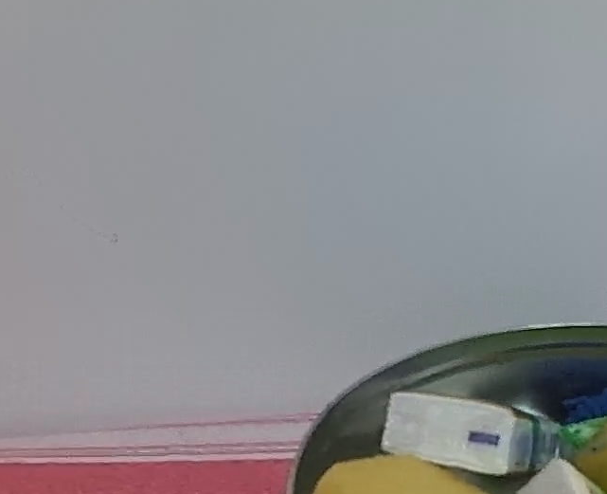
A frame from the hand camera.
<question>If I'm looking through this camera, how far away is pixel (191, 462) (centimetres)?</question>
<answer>35.1 centimetres</answer>
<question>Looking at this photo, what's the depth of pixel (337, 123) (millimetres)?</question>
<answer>377 millimetres</answer>
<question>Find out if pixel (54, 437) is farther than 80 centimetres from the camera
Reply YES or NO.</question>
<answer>NO</answer>
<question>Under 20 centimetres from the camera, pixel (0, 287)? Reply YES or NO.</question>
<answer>NO</answer>
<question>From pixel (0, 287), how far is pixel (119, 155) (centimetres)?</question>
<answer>15.6 centimetres</answer>
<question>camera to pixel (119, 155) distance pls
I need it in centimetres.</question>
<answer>40.4 centimetres</answer>
